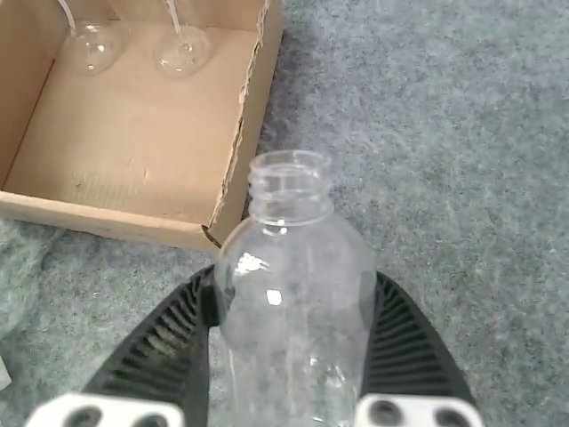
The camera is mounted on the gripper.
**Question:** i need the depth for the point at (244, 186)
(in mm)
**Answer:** About 213 millimeters.

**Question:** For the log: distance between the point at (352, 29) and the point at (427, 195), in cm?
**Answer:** About 12.5 centimeters.

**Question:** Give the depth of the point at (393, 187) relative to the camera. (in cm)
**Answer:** About 22.6 centimeters.

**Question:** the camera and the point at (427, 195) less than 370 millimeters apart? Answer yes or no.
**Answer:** Yes.

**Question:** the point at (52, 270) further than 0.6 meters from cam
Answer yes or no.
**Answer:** No.

